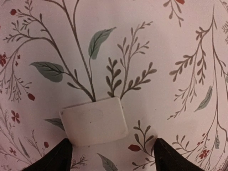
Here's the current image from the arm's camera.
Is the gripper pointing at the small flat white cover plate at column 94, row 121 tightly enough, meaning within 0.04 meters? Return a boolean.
True
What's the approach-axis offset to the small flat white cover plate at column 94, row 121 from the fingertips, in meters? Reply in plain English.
0.008 meters.
